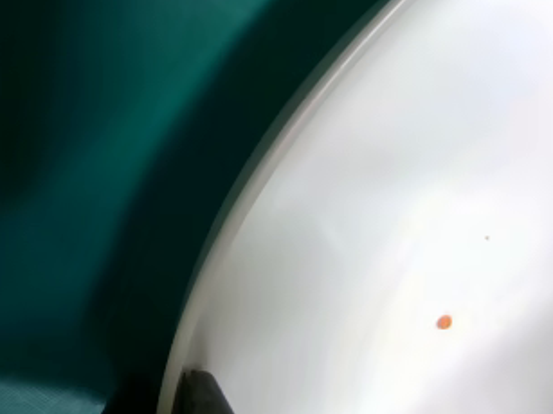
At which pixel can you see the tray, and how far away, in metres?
(362, 247), 0.096 metres

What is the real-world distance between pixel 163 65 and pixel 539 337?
0.294ft

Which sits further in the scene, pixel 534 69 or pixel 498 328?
pixel 498 328

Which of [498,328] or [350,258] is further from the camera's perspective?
[498,328]

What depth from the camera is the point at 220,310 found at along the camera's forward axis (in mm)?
90

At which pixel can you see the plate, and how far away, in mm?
(453, 193), 99 mm

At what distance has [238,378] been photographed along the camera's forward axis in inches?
3.81

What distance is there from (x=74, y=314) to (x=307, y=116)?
4.6cm

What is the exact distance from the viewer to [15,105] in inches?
2.82

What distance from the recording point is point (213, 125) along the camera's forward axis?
0.08 m

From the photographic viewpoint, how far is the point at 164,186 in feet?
0.27

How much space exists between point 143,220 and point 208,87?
2.2 centimetres

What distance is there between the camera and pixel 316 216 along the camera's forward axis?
0.296ft

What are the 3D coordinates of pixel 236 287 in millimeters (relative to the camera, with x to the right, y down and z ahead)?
(-6, 12, 90)

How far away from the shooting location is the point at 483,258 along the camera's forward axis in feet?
0.35

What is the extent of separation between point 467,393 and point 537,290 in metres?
0.02

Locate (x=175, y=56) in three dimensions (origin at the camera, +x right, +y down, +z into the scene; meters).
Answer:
(-0.013, -0.020, 0.076)

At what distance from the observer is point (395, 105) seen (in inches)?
3.44
